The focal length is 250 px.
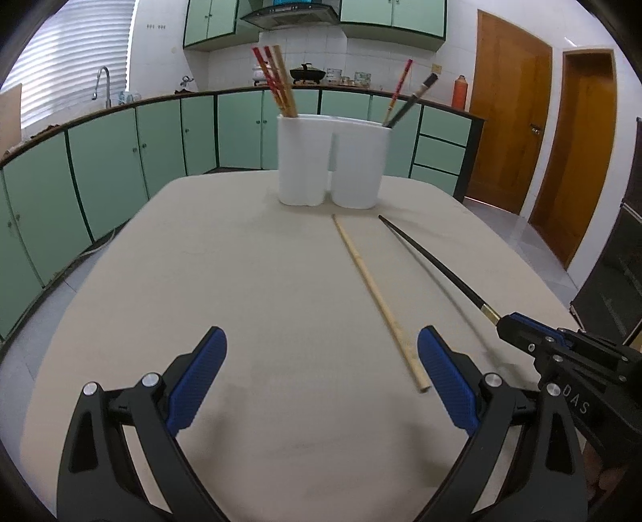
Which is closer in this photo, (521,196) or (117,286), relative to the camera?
(117,286)

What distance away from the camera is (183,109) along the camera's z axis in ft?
4.360

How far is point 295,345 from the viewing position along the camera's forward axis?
16.0 cm

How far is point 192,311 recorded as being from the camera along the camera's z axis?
17.3 cm

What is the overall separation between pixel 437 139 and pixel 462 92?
0.594 metres

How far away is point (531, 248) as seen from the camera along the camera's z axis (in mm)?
1439

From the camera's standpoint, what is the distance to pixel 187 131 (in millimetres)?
1472

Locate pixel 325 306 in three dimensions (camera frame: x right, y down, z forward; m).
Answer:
(0.002, 0.033, 0.192)

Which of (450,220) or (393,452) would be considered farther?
(450,220)

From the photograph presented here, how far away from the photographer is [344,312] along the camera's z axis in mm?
188

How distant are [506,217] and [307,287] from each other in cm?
248.2

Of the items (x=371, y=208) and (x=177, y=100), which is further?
(x=177, y=100)

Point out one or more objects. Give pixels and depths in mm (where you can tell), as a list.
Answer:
- orange thermos (461,91): 1392 mm
- black pot (307,73): 1539 mm
- range hood (290,14)
- tap (108,87)
- window blinds (76,64)

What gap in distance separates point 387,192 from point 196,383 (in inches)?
16.15

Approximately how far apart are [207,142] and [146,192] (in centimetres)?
77.3

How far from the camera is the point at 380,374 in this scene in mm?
145

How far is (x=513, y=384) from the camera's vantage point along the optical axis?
13.1 centimetres

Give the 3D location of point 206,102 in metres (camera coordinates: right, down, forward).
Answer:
(-0.963, -1.325, 1.553)
